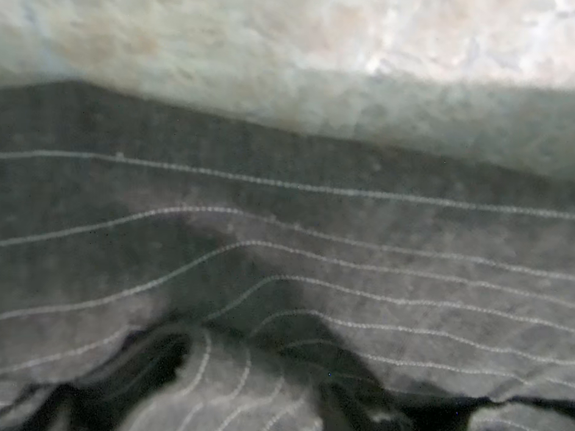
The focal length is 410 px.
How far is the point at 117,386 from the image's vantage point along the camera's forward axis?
0.082 m

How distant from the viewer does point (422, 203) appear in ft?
0.289

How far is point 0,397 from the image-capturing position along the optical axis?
86 millimetres

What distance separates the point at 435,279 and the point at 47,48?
0.087m

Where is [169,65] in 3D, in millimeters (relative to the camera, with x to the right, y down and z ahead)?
(-20, -24, 65)

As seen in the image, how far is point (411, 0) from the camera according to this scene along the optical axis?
68mm

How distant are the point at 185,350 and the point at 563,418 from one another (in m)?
0.115

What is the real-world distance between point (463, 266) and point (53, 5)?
9.1cm

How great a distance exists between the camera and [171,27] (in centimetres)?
6.1

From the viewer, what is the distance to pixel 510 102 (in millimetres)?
85

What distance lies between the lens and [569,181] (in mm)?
101

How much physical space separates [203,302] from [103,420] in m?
0.031

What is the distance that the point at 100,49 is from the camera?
0.198 feet

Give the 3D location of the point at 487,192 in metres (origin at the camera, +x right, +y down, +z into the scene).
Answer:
(0.038, -0.005, 0.092)

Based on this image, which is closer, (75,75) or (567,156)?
(75,75)

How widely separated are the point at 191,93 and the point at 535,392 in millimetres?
119

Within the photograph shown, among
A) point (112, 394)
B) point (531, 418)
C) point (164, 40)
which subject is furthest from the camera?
point (531, 418)

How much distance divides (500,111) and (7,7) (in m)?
0.089

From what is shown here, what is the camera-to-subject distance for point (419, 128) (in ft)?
0.277

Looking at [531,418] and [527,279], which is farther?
[531,418]

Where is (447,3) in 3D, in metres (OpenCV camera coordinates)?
(0.025, -0.032, 0.070)

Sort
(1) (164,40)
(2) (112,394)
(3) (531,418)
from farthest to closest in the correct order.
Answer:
(3) (531,418) → (2) (112,394) → (1) (164,40)

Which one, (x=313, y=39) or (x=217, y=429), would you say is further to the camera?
(x=217, y=429)
